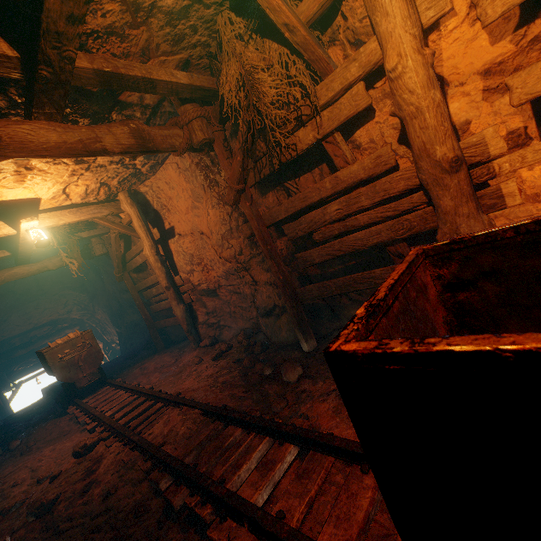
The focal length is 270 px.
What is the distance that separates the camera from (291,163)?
4309 millimetres

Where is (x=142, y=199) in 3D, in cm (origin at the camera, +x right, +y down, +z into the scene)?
(-326, -182, 699)

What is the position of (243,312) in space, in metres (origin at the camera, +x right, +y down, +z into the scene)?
(-0.65, 1.03, 6.64)

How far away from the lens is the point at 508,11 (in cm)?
218

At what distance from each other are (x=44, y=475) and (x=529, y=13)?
7.84 m

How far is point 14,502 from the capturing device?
3.65 metres

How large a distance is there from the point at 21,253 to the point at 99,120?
488cm

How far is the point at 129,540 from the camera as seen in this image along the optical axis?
2.48m

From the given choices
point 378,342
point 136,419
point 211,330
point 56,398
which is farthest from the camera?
point 56,398

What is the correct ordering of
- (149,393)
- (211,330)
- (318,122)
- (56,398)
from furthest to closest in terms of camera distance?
(56,398), (211,330), (149,393), (318,122)

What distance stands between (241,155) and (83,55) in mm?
1895

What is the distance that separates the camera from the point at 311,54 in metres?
3.01

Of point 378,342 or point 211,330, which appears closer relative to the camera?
point 378,342

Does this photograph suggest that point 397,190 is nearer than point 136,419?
Yes

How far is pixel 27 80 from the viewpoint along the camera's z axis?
2532 mm

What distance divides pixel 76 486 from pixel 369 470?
11.9 feet

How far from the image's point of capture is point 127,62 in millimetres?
2958

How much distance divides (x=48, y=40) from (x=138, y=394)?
530 cm

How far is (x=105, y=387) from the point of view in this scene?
6700 mm

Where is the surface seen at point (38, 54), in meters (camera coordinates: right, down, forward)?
(-1.89, -1.75, 2.22)

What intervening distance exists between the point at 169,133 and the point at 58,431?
6588 millimetres

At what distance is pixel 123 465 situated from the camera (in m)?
3.28

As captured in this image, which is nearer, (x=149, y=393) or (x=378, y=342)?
(x=378, y=342)
